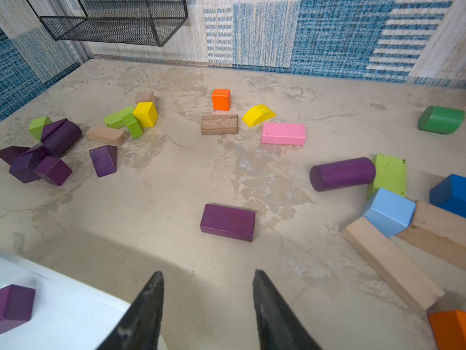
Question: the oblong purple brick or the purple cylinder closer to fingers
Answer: Closer one's the oblong purple brick.

